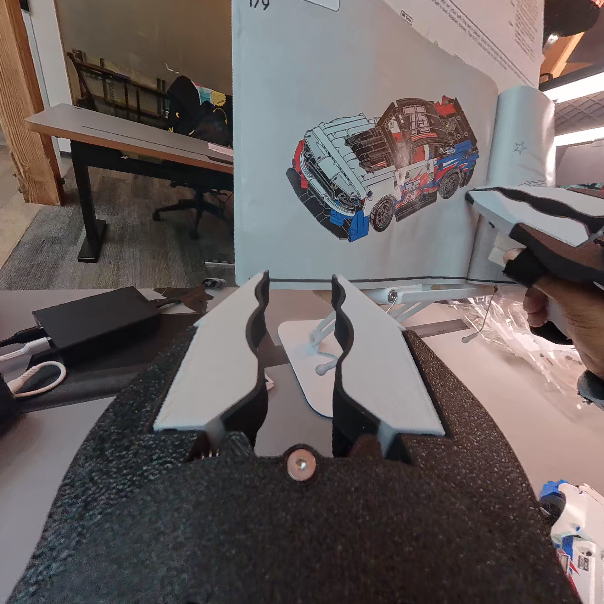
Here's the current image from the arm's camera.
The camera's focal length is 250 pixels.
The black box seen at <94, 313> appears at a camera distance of 11in.
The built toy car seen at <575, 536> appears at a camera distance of 9in.
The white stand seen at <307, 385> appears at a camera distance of 13in.
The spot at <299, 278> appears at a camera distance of 7in.
